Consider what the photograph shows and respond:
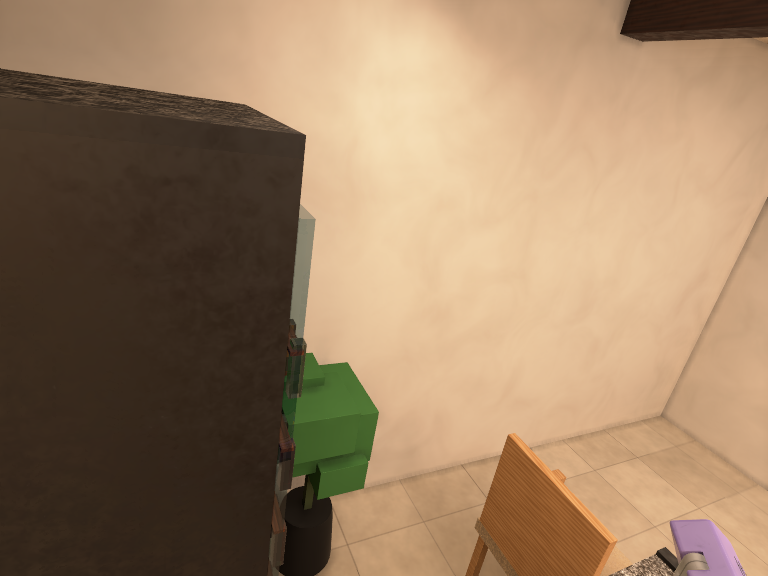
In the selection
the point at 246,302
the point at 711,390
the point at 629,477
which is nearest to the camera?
the point at 246,302

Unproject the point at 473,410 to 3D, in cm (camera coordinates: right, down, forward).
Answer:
(60.1, 82.3, 303.0)

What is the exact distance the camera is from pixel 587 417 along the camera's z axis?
3.69m

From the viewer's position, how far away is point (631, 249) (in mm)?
3017

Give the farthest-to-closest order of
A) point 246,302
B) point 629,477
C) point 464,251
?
point 629,477
point 464,251
point 246,302

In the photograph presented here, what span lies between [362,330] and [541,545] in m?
1.23

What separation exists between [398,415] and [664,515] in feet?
6.65

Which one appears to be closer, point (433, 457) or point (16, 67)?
point (16, 67)

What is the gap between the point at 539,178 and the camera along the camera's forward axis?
2432mm

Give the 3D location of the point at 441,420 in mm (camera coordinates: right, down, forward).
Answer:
(374, 862, 2934)

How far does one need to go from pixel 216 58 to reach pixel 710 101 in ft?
9.31

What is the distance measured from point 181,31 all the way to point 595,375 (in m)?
3.40

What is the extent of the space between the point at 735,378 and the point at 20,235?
4.61 metres

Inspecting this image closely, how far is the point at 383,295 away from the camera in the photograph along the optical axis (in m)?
2.32

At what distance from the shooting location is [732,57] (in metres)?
2.66

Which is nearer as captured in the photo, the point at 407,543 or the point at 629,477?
the point at 407,543

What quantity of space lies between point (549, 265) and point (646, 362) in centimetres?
168.7

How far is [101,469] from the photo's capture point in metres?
1.08

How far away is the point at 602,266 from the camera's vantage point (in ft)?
9.73

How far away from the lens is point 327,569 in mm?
2367

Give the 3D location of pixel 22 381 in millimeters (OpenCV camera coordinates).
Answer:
(-744, 192, 928)

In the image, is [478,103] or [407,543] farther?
[407,543]

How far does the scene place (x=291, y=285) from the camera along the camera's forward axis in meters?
1.09
